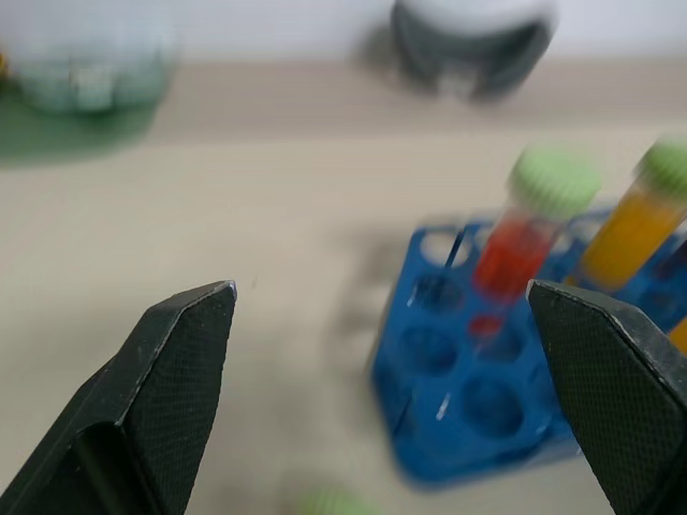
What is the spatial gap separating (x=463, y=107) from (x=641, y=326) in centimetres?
48.6

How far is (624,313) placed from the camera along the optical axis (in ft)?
0.241

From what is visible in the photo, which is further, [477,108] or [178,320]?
[477,108]

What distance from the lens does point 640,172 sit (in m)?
0.210

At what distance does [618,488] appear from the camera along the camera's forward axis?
6.9cm

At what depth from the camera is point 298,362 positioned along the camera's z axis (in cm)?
24.2

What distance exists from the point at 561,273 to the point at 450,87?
37.3cm

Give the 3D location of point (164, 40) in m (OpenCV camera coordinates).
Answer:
(-0.218, -0.271, 0.517)

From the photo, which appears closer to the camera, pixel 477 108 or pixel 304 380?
pixel 304 380

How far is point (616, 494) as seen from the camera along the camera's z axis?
0.069 metres

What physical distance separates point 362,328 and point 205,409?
18.4 cm

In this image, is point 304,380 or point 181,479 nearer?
point 181,479

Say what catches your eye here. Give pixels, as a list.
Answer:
- blue rack [472, 398]
- pale container [91, 55]
- green cap [334, 502]

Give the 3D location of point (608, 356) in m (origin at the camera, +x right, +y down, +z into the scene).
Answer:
(0.046, 0.017, 0.072)

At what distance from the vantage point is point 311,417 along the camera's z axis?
0.717 feet

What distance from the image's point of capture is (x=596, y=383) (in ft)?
0.247

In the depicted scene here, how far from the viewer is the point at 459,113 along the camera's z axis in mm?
496
